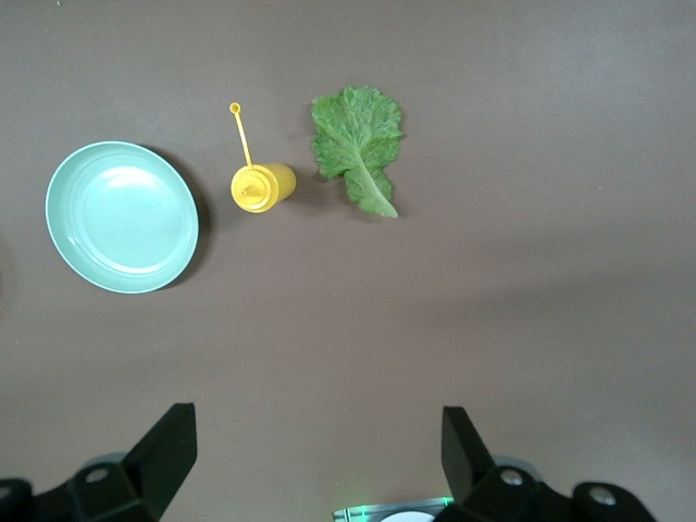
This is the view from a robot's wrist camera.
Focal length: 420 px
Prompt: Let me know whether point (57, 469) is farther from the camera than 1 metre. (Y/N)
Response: N.

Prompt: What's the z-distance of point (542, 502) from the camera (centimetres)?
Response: 9.8

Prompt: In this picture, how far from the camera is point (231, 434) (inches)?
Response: 25.3

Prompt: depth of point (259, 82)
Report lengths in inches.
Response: 20.6

